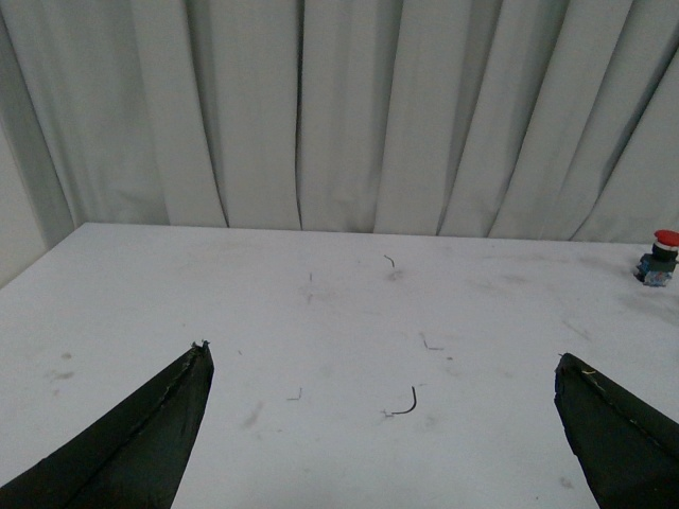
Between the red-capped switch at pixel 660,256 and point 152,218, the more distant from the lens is point 152,218.
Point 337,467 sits 35 cm from the camera.
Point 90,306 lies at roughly 52 cm from the camera.
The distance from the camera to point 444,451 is 37 cm.
